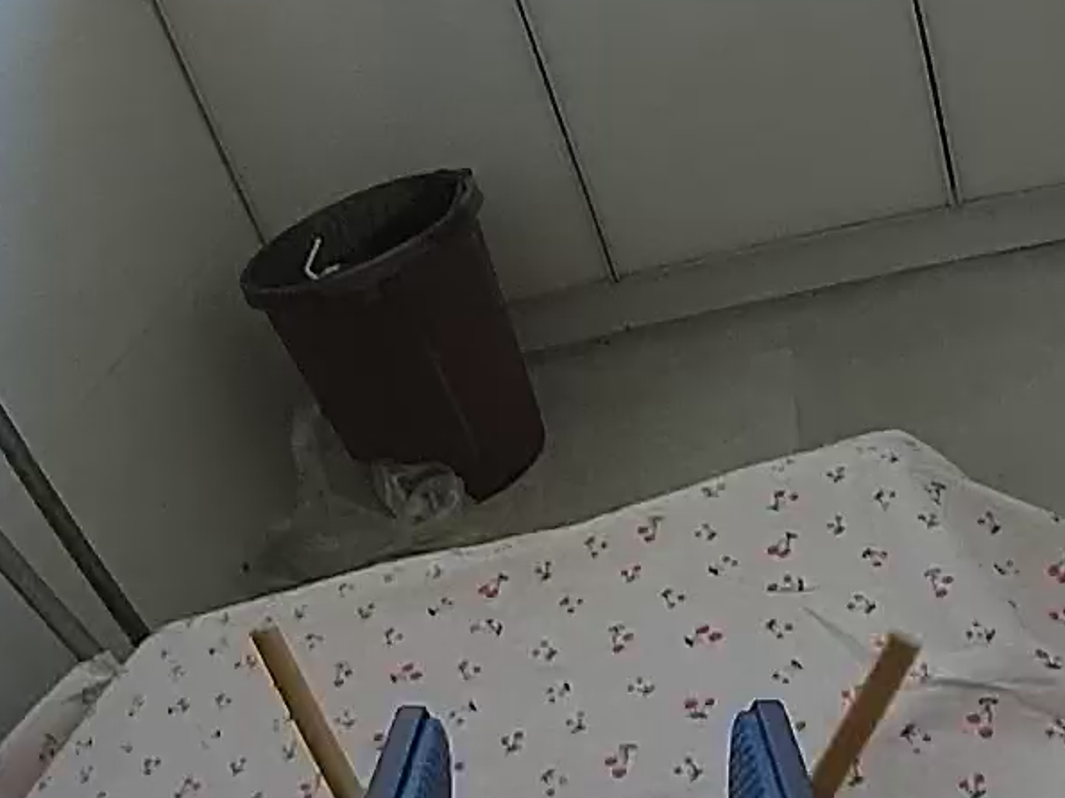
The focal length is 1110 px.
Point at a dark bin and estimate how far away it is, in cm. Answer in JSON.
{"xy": [378, 292], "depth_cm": 99.3}
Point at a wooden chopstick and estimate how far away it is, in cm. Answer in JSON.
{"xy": [865, 713], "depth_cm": 22.2}
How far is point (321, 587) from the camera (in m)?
0.641
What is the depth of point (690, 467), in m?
1.093
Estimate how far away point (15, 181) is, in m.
0.877
